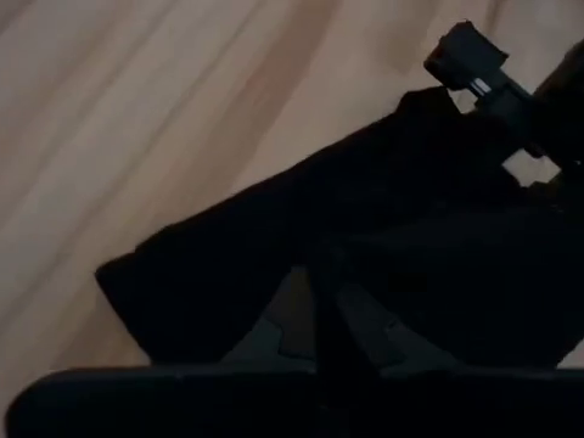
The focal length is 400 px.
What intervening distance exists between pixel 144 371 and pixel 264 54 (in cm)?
24.6

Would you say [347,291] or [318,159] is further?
[318,159]

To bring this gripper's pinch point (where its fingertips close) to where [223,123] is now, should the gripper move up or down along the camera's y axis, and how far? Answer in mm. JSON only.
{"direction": "up", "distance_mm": 75}

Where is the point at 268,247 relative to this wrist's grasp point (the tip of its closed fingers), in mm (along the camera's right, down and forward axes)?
(-24, -5, 107)

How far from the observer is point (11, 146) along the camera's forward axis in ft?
0.615

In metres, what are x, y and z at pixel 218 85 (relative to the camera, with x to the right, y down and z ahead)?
(-0.044, -0.079, 0.234)

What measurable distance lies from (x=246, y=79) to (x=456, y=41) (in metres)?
0.122

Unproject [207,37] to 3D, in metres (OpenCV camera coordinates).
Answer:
(-0.051, -0.111, 0.240)

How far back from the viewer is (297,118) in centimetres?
24.7

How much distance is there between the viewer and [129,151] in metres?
0.206

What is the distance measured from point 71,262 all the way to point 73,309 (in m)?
0.022

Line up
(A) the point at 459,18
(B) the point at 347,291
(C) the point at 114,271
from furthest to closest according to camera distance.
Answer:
1. (A) the point at 459,18
2. (C) the point at 114,271
3. (B) the point at 347,291

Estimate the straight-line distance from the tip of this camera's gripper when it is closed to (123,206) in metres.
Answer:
0.132

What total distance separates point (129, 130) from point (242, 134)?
0.062m

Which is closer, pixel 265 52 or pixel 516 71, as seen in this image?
pixel 265 52

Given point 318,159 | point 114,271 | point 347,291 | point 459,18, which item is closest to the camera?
point 347,291

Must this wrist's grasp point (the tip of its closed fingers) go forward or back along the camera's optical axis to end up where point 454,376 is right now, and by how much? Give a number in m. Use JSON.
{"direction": "back", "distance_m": 0.070}

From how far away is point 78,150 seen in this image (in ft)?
0.647

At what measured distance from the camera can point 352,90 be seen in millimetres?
268

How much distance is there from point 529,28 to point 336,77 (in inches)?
8.89

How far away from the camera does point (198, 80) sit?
0.756ft

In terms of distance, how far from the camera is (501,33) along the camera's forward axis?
0.344 metres

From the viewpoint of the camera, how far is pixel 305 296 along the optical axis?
8.7 cm

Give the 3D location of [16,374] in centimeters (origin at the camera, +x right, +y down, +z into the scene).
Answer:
(-11.7, 6.6, 16.5)

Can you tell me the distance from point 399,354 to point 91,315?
0.535 ft

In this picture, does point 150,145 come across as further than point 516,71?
No

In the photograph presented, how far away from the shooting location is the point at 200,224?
207mm
